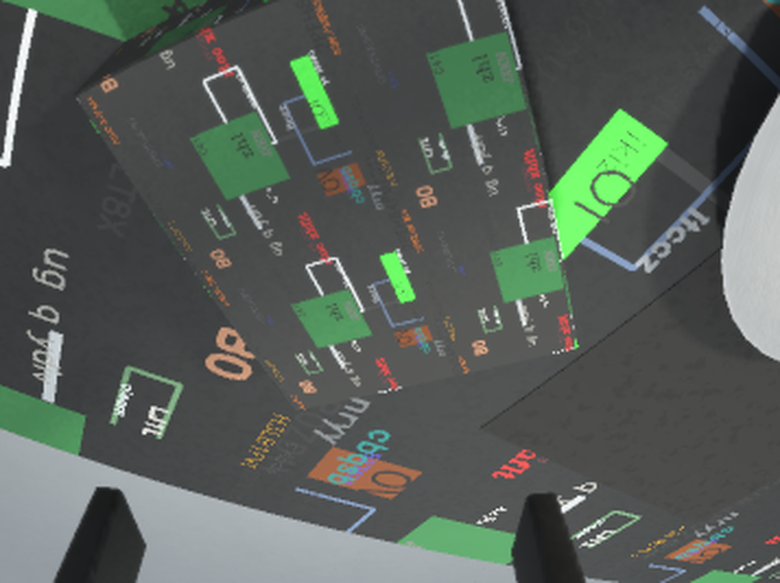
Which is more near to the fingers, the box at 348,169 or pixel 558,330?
The box at 348,169.
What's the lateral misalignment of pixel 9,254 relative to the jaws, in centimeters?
Left: 14.7 centimeters.
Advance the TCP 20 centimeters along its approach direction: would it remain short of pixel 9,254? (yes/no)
No.
